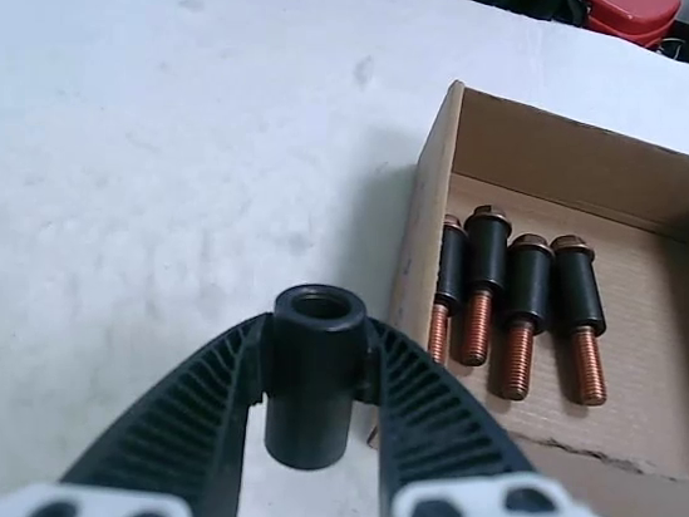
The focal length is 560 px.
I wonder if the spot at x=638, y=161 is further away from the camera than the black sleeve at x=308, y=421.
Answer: Yes
